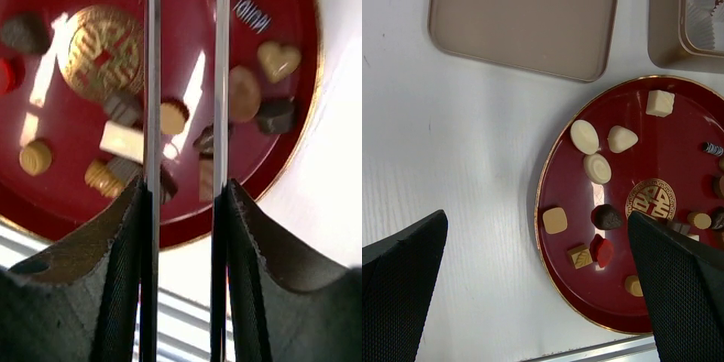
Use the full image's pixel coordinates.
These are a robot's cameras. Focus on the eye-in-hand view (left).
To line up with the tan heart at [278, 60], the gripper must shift right.
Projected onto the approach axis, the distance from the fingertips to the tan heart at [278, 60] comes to 14.1 cm.
